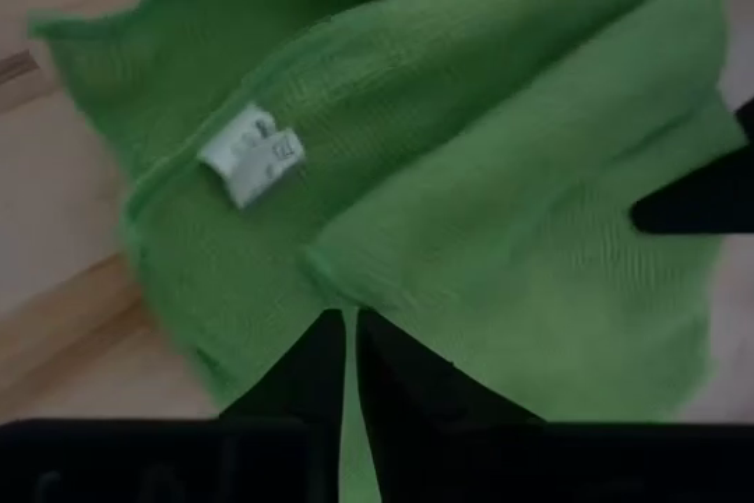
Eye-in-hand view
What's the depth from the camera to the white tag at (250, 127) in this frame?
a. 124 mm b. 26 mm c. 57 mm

a. 124 mm

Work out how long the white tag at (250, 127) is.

21 mm

